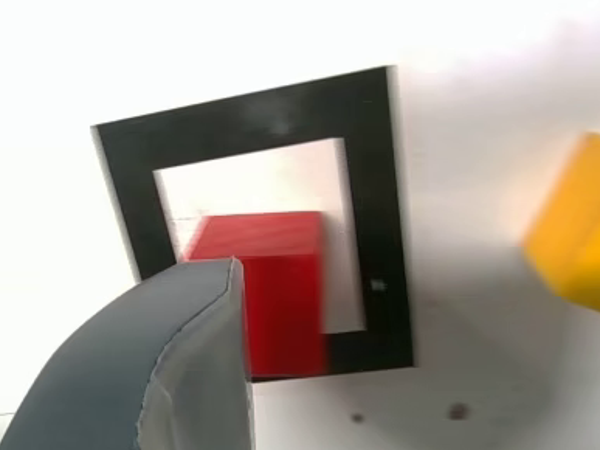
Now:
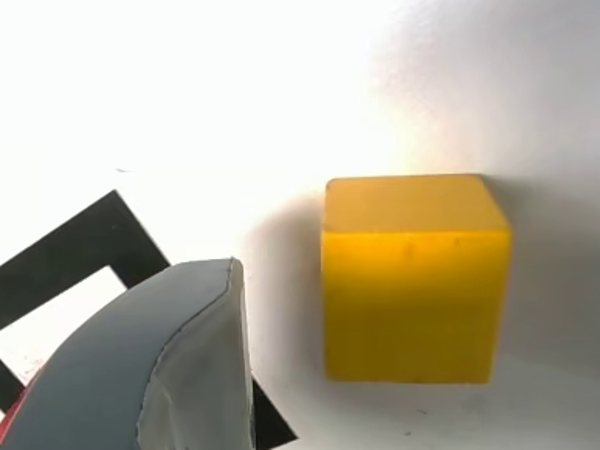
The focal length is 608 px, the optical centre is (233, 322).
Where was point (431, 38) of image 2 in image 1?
out of view
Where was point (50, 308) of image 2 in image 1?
[250, 160]
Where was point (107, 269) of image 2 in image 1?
[333, 141]
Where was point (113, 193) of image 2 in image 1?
[385, 68]
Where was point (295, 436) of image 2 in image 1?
[414, 364]
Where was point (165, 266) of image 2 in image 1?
[391, 158]
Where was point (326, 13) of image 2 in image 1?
out of view
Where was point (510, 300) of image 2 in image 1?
out of view
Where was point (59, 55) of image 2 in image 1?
out of view
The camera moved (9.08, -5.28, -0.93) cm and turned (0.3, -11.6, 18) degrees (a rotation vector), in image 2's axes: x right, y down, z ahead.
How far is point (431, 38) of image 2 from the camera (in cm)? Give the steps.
Same point in image 1: out of view, so can't triangulate
Estimated depth ≈ 14.6 cm
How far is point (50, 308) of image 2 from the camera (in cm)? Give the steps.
Same point in image 1: (250, 160)
Lens distortion: small
Corrected for the turn = (250, 160) rotated by (-0.3, 11.6, -18) degrees = (321, 144)
Disparity in x = 321 - 50 = 271 px
Pixels from centre = 321 - 233 = 88 px
Depth = (focal length × move right - pixels from centre × move ahead) / disparity = (608 × 9.08 - 88 × (-0.93)) / 271 = (5520.64 - (-81.84)) / 271 = 5602.48 / 271 = 20.7 cm
